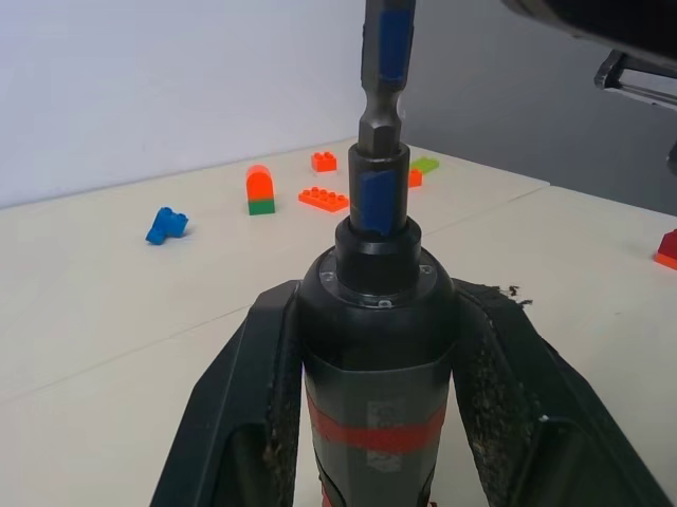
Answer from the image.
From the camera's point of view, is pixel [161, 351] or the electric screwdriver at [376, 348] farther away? Pixel [161, 351]
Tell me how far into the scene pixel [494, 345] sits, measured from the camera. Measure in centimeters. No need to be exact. 7 centimeters
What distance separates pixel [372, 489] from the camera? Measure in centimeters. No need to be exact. 9 centimeters
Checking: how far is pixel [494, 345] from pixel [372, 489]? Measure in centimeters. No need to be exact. 5 centimeters
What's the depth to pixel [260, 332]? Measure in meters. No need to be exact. 0.07 meters
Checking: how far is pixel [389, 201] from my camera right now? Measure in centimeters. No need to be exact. 7 centimeters
